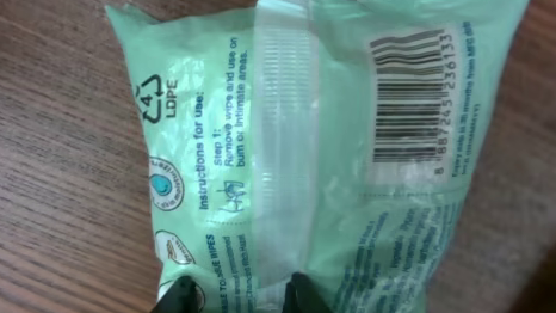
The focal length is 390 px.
(1) The packet at (315, 94) is how far from the camera?
Solution: 0.075m
(2) Length of the barcode at (413, 56)?
Solution: 0.029m
(3) gripper aperture needed for the barcode at (413, 56)?
Solution: 0.016m
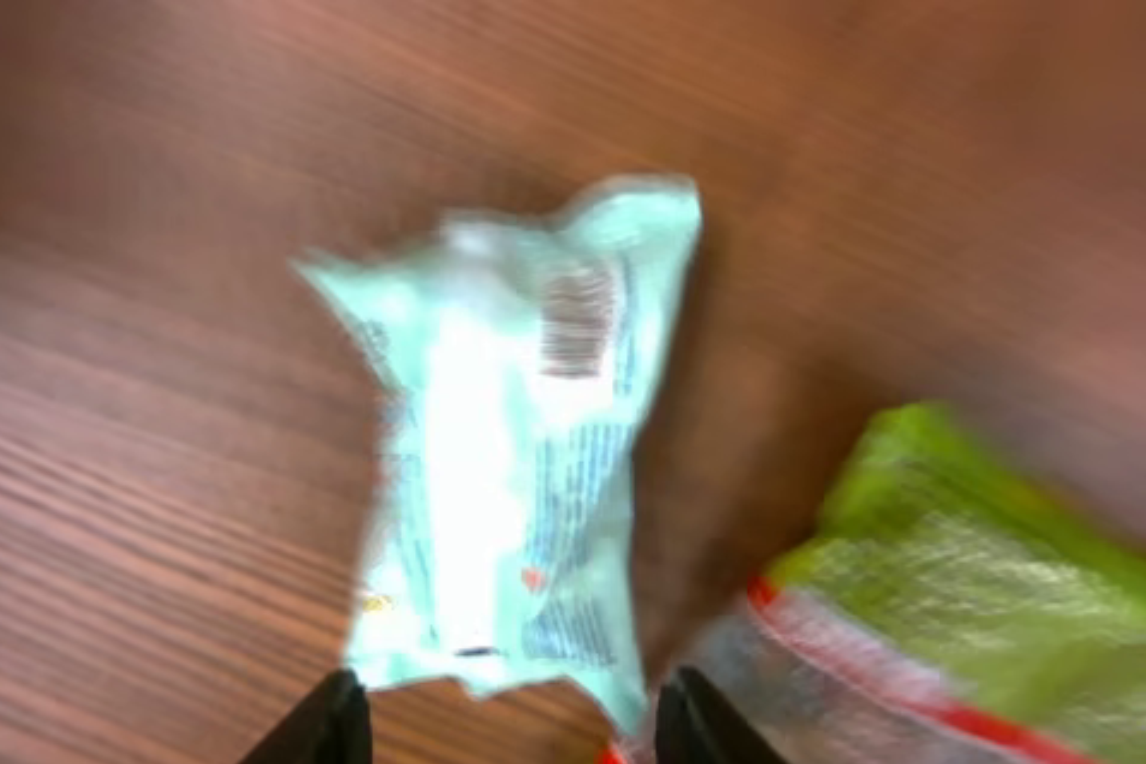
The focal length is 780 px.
(4) The packet at (993, 681) is how far from the camera?
Solution: 0.197m
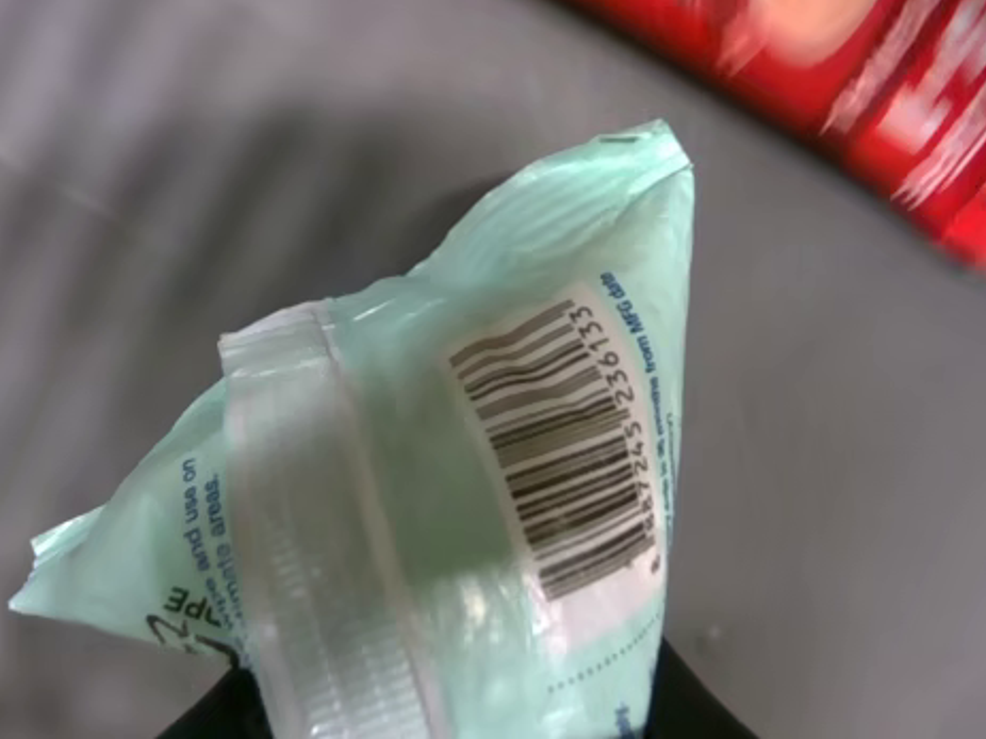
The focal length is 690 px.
(5) The barcode is how far from the camera?
Solution: 0.065m
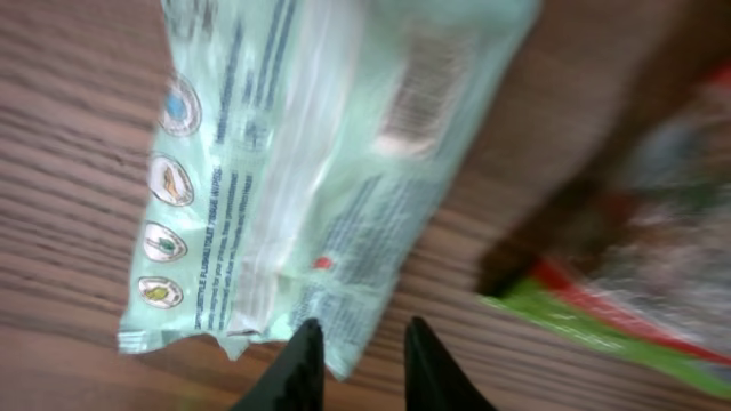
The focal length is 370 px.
(6) The packet at (331, 95) is how far from the camera?
Solution: 0.100m
